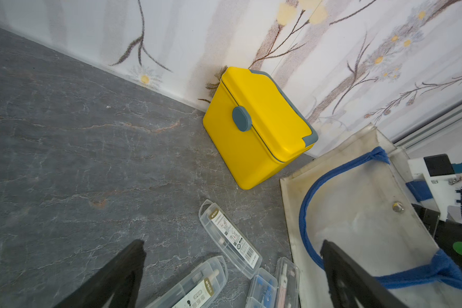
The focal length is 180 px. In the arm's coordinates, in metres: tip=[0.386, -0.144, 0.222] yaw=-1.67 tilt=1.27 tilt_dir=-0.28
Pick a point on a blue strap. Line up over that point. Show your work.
Blue strap: pixel (419, 276)
Where the gripper would land: (150, 292)
Error right in the picture ≈ 0.229 m
Error up in the picture ≈ 0.006 m
Picture right, in the arm's axes = (cos(yaw), sin(yaw)) = (cos(-1.67), sin(-1.67)) = (-0.099, -0.995)
Picture up, in the arm's axes = (-sin(yaw), cos(yaw)) = (0.995, -0.099)
Move = error right × picture right + error up × picture up = 0.229 × (-0.099, -0.995) + 0.006 × (0.995, -0.099) = (-0.017, -0.228) m
New position = tip + move = (0.386, -0.144) + (-0.017, -0.228) = (0.369, -0.372) m
Length of the move = √((-0.017)² + (-0.228)²) = 0.229 m
Already lined up (within 0.02 m)? 0.229 ≥ 0.02, so no
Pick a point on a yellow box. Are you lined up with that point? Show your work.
Yellow box: pixel (261, 133)
Where the gripper would land: (150, 292)
Error right in the picture ≈ 0.095 m
Error up in the picture ≈ 0.202 m
Picture right, in the arm's axes = (cos(yaw), sin(yaw)) = (cos(-1.67), sin(-1.67)) = (-0.099, -0.995)
Picture up, in the arm's axes = (-sin(yaw), cos(yaw)) = (0.995, -0.099)
Move = error right × picture right + error up × picture up = 0.095 × (-0.099, -0.995) + 0.202 × (0.995, -0.099) = (0.192, -0.115) m
New position = tip + move = (0.386, -0.144) + (0.192, -0.115) = (0.578, -0.259) m
Length of the move = √(0.192² + (-0.115)²) = 0.224 m
Lined up (within 0.02 m)? 0.224 ≥ 0.02, so no
